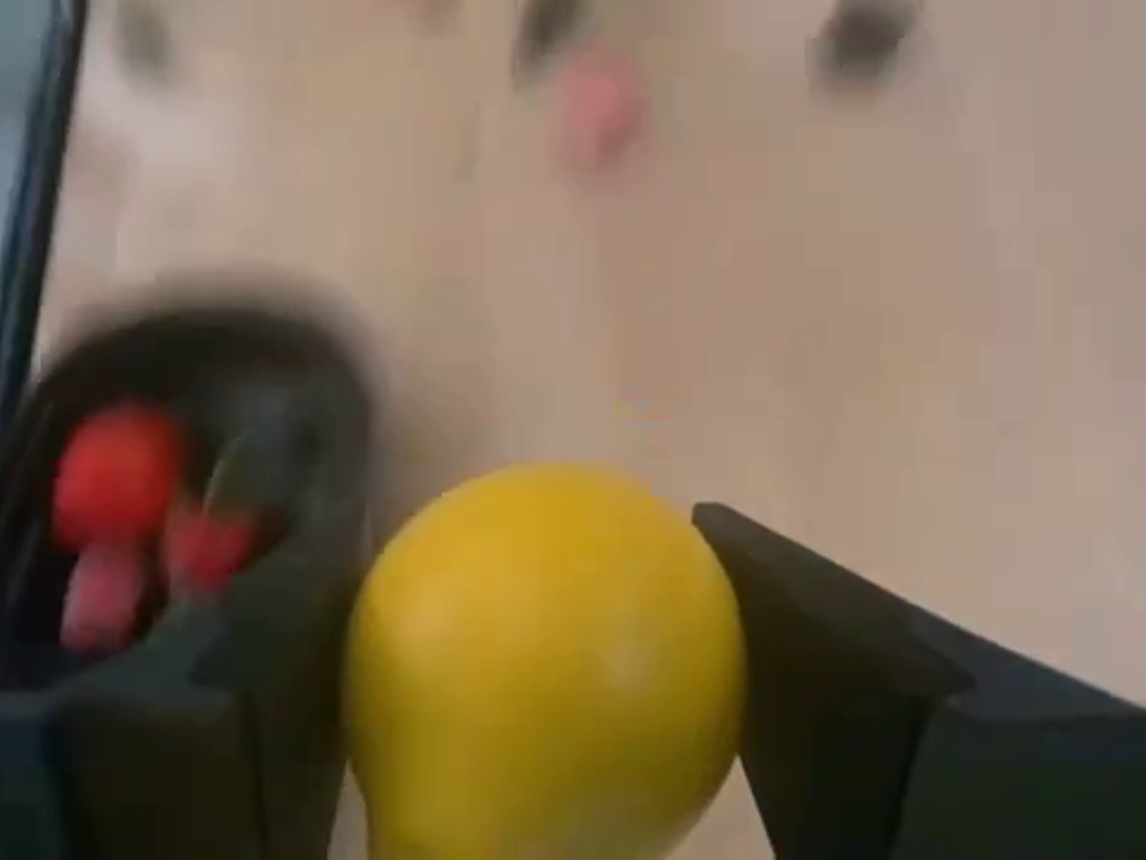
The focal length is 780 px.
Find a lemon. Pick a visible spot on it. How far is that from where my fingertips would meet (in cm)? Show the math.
Where the fingertips would meet: at (540, 560), depth: about 10.9 cm
Lemon: at (547, 658), depth: about 7.0 cm
Ahead = object depth - fingertip depth = 7.0 - 10.9 = -3.9 cm
Right of the fingertips: about -0.3 cm
Down from the fingertips: about 0.2 cm
Straight-line distance = sqrt(ahead^2 + right^2 + down^2) = sqrt((-3.9)^2 + (-0.3)^2 + 0.2^2) = 3.9 cm
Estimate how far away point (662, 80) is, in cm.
30.7
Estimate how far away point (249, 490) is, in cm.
27.9
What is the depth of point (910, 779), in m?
0.06
